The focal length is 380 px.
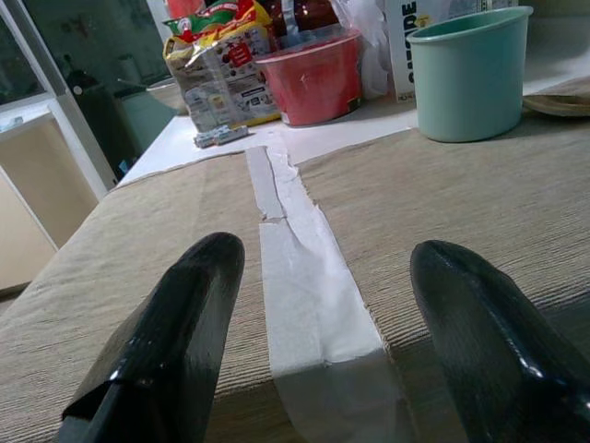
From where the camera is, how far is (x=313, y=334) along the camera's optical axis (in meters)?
0.153

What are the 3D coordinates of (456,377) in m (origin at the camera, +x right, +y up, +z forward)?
(0.035, -0.034, 0.081)

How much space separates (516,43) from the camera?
244 millimetres

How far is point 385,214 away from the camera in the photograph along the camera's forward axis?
0.717 ft

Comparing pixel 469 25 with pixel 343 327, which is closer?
pixel 343 327

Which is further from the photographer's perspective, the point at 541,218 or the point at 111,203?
the point at 111,203

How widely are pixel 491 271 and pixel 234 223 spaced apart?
0.203 metres

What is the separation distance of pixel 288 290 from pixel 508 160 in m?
0.167

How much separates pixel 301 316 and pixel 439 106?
0.197 meters

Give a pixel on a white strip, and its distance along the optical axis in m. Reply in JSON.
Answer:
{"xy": [304, 278], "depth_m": 0.187}

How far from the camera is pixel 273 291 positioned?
0.604 ft

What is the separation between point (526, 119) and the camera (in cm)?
28.4

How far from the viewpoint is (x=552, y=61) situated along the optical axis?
389mm

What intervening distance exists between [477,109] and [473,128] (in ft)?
0.047

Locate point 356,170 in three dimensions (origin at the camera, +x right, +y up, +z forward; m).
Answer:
(0.044, 0.039, 0.287)

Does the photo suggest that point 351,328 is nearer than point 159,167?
Yes

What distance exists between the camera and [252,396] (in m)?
0.142

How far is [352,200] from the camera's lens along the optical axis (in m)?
0.245
